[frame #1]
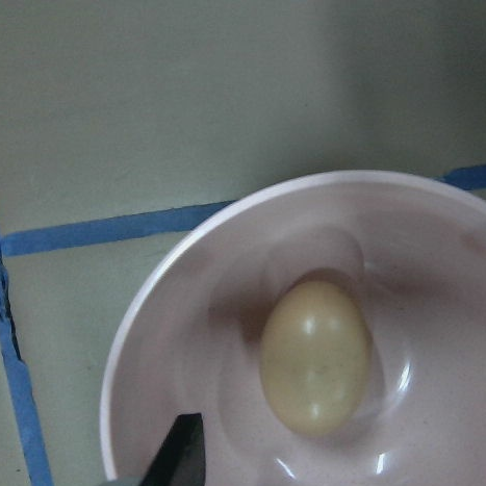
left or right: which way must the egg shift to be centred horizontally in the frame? Left
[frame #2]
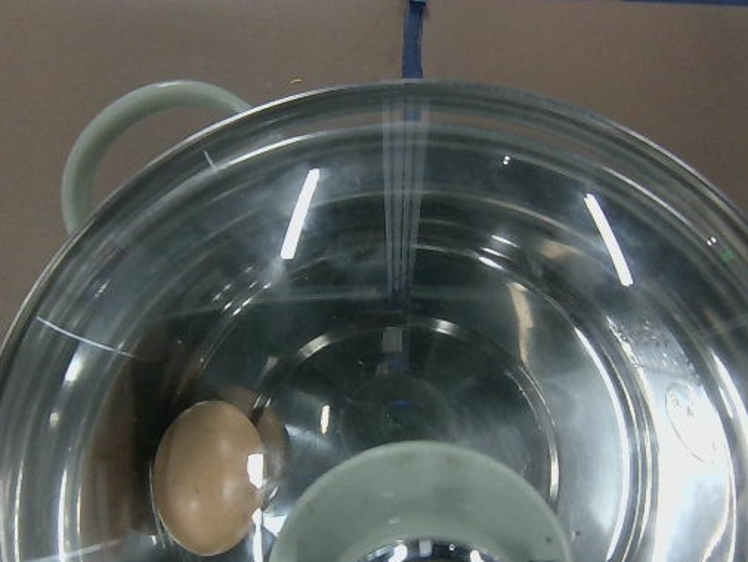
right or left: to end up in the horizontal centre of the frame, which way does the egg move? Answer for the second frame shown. Right
